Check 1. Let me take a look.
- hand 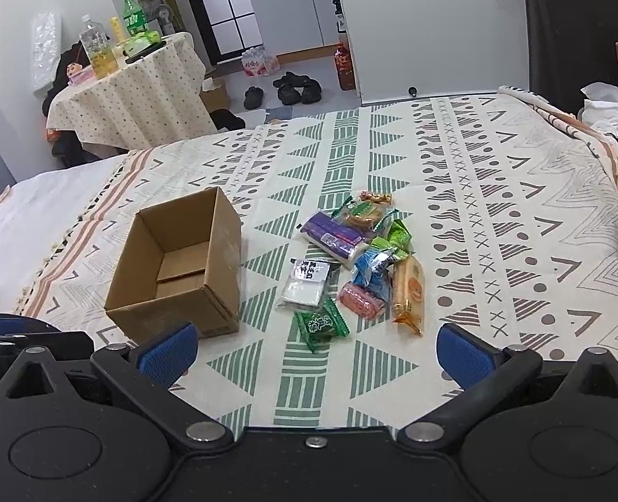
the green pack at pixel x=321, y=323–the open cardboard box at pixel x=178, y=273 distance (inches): 10.7
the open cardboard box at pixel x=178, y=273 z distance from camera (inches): 22.3
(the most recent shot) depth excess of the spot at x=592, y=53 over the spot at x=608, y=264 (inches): 8.6
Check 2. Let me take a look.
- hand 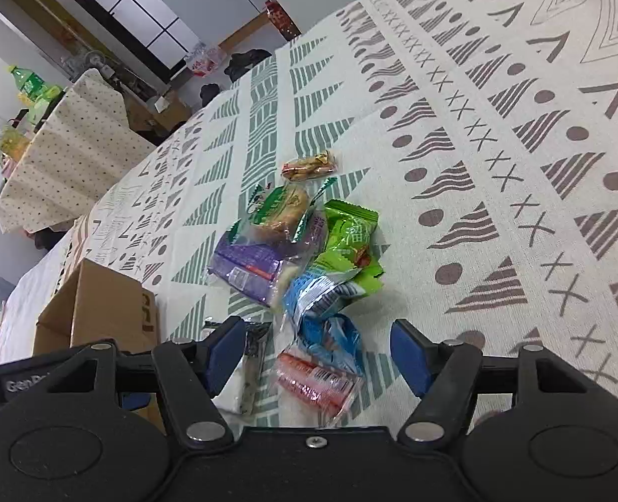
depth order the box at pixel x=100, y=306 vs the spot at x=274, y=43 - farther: spot at x=274, y=43
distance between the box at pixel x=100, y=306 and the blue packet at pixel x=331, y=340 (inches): 9.3
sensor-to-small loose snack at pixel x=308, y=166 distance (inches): 13.3
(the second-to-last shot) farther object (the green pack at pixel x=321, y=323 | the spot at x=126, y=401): green pack at pixel x=321, y=323
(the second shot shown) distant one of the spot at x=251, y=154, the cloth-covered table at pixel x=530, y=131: spot at x=251, y=154
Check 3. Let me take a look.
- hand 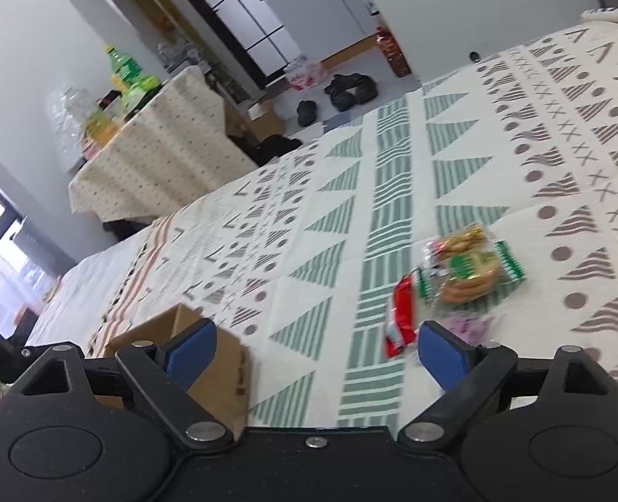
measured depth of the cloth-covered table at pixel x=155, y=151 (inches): 36.9
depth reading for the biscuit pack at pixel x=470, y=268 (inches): 10.4
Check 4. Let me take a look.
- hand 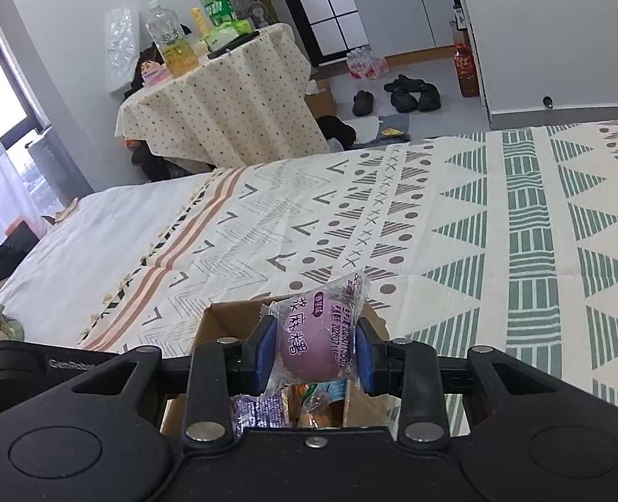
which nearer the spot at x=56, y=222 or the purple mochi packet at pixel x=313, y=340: purple mochi packet at pixel x=313, y=340
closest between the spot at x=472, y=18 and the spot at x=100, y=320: spot at x=100, y=320
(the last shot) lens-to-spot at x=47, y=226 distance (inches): 90.5
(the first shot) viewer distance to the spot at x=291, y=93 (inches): 81.8
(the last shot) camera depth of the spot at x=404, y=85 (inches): 75.0
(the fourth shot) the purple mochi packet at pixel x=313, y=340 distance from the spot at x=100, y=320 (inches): 23.8
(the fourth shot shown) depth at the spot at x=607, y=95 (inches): 43.1
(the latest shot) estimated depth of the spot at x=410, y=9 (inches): 84.2
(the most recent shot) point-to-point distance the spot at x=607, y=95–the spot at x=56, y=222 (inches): 91.4
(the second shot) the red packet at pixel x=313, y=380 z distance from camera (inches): 8.6
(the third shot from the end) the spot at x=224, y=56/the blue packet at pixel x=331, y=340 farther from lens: spot at x=224, y=56
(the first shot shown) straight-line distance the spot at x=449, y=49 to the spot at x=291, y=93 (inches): 37.9
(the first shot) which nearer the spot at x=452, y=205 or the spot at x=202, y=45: spot at x=452, y=205
